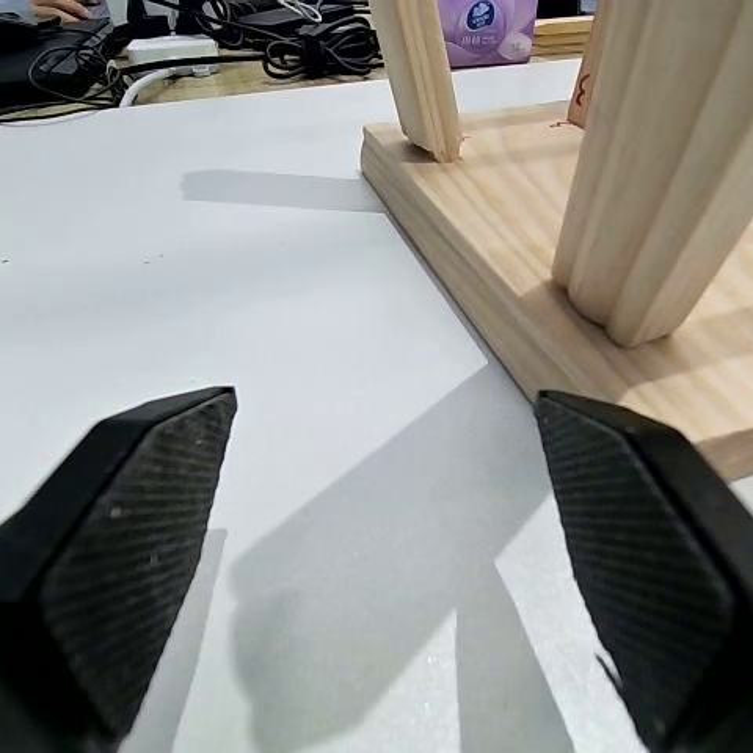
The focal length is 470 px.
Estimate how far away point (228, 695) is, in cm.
9.6
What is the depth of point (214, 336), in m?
0.178
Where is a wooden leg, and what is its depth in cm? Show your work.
Pixel: (414, 71)
Edges: (391, 84), (449, 73)
Size in pixels = √((449 - 391)² + (84 - 73)²) = 59 px
Real size ≈ 2.7 cm
Depth = focal length × real size / size in pixels = 470 × 2.7 / 59 = 21.5 cm
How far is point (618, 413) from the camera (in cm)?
7.8
